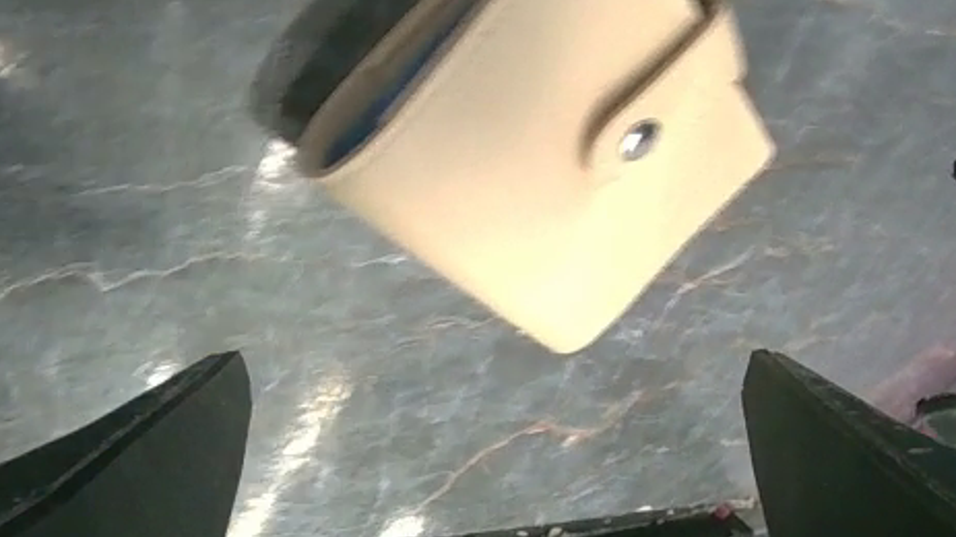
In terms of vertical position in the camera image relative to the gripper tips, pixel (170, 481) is further down.
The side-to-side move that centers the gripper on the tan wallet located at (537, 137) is 0.8 cm to the right.
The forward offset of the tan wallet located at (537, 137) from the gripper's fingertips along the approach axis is 4.6 cm.
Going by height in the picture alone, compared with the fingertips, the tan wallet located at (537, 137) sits higher.
